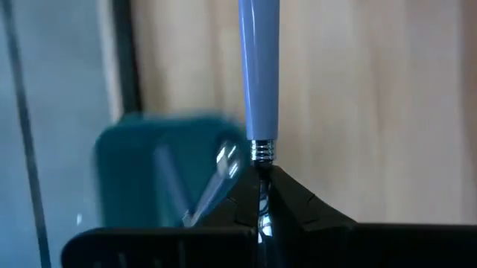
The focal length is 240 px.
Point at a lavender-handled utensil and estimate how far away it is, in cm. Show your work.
Pixel: (259, 74)
Edge pixels: (243, 81), (278, 81)
Size in pixels = 278 − 243 = 35 px
Actual size ≈ 1.4 cm
Distance = focal length × actual size ÷ size in pixels = 240 × 1.4 ÷ 35 = 9.6 cm
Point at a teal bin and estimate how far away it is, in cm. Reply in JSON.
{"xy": [161, 175], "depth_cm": 27.6}
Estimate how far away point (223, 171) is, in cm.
26.2
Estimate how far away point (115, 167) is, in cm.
22.8
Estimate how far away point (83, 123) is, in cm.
30.0
